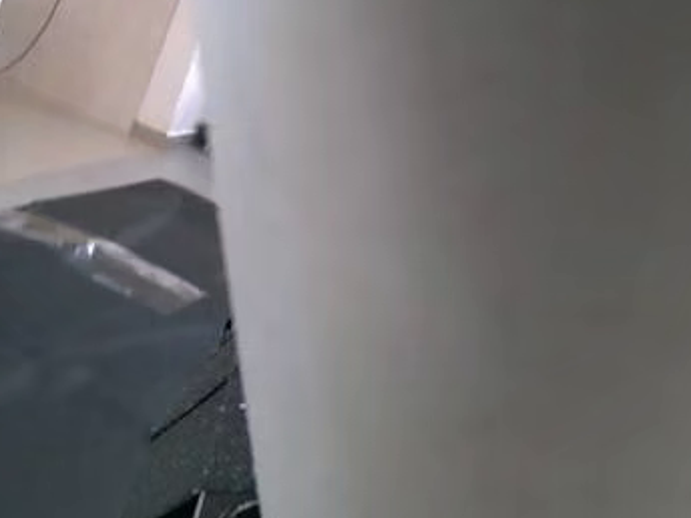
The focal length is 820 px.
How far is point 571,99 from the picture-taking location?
1.56 inches

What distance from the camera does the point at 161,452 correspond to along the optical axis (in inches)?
3.00

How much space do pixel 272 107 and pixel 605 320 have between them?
0.02 metres

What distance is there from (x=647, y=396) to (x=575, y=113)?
1.8 centimetres

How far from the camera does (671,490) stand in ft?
0.17

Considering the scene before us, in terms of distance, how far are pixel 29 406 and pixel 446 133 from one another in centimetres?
42.4

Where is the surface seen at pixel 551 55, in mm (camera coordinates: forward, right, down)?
(39, 10, -10)

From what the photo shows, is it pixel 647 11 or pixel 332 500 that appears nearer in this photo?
pixel 647 11

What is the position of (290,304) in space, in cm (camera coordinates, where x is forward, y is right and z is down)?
(5.4, -0.3, 0.3)

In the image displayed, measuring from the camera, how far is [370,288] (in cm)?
4.9

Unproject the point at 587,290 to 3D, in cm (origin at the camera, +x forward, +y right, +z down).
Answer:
(4.4, 1.3, 0.2)

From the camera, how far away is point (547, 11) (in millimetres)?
38

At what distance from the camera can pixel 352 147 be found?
45 mm

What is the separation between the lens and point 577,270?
44 millimetres

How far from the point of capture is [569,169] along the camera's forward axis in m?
0.04

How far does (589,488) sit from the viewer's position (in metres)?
0.05

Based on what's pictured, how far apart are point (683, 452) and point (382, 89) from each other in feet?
0.09
